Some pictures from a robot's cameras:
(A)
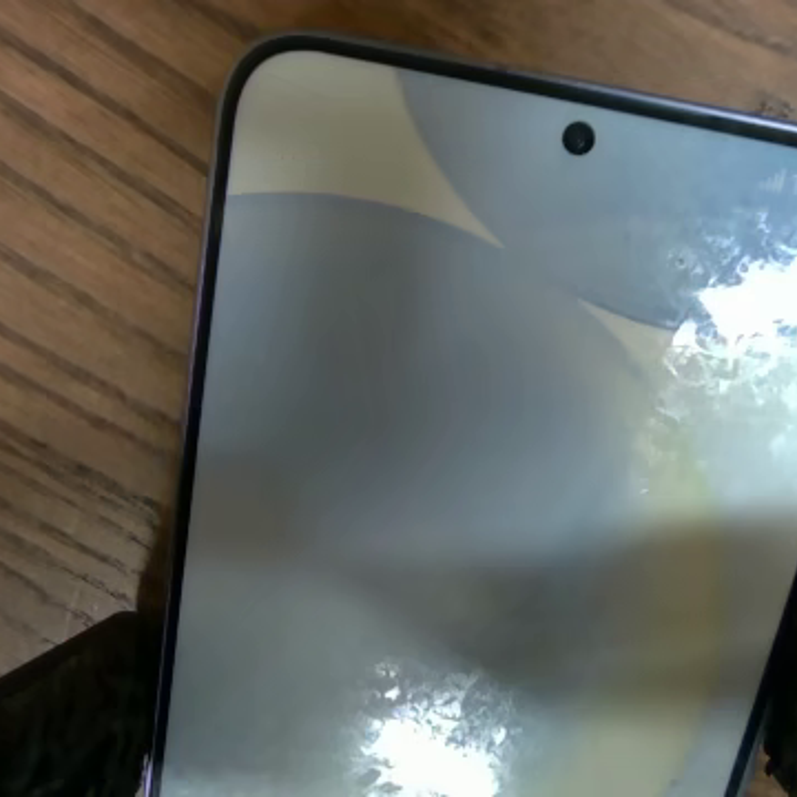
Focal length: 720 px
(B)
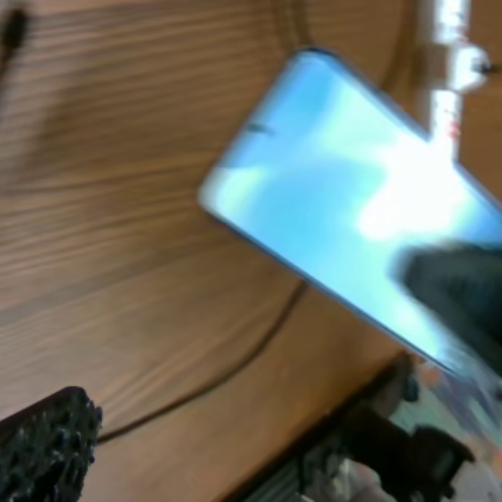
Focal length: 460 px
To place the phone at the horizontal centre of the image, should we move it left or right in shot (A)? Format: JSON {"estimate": "left"}
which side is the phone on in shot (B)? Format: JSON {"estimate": "right"}
